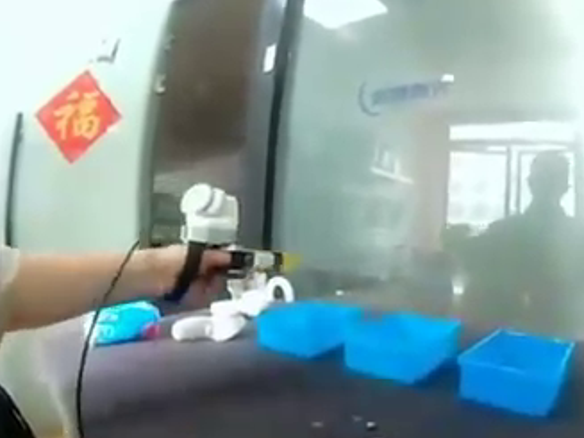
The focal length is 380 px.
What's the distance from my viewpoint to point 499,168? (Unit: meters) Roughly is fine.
Somewhere near 0.68 meters.
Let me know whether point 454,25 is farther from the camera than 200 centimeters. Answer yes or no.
No
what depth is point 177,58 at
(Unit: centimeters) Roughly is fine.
174 centimeters.
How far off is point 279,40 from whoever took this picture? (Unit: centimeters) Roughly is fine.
Estimated at 110 centimeters.
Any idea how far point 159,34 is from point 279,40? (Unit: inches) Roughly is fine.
Somewhere around 41 inches.
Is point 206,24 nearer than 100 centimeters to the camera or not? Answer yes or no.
No
